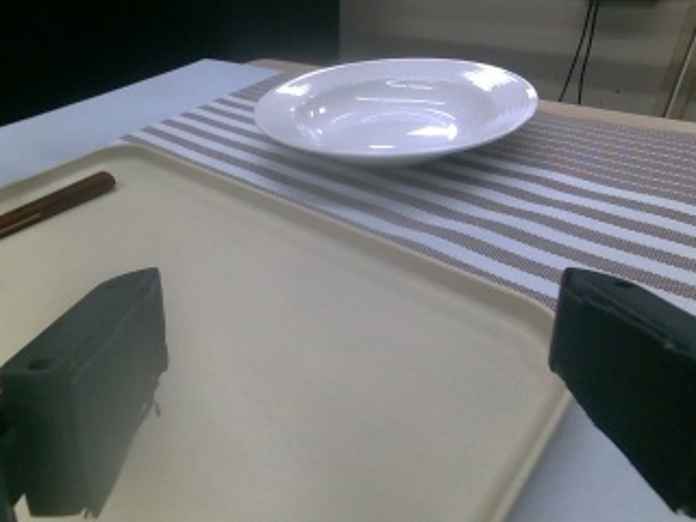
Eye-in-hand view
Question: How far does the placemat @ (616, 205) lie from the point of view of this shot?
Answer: 0.292 meters.

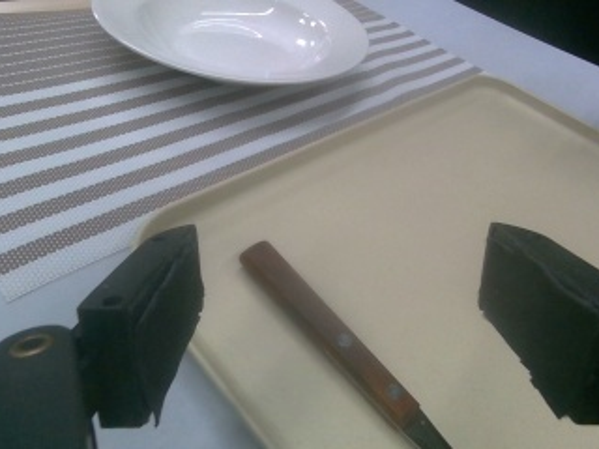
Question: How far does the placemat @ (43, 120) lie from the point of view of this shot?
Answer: 0.245 meters.

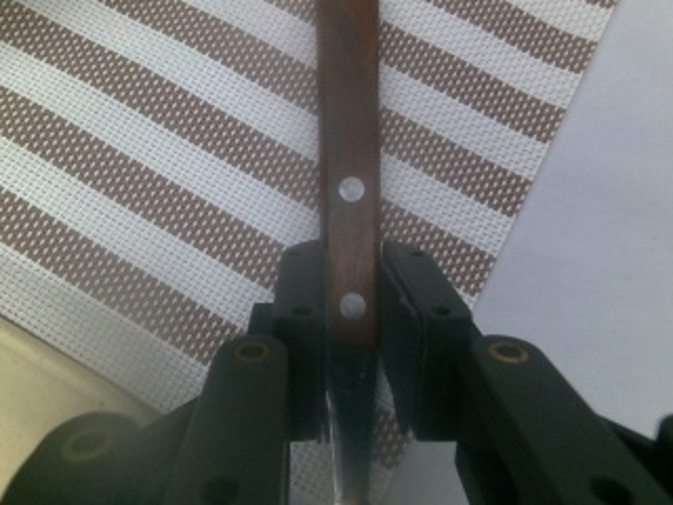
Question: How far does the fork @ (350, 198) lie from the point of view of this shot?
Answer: 0.088 meters.

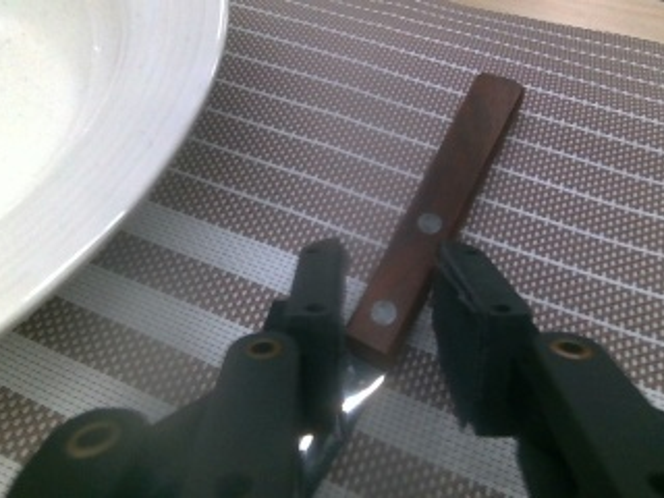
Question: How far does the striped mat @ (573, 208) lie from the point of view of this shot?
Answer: 0.125 meters.

